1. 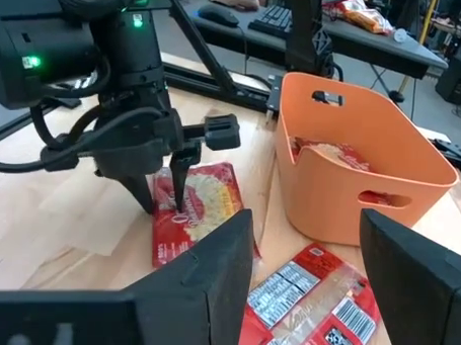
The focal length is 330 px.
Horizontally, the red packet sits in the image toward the right.
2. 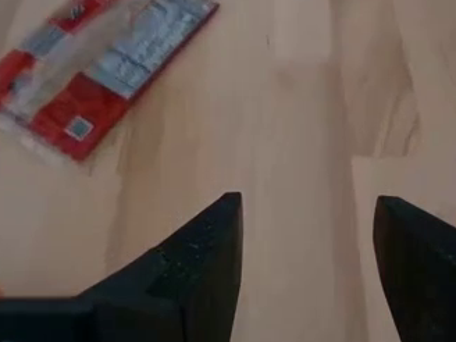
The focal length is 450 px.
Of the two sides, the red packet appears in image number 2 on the left.
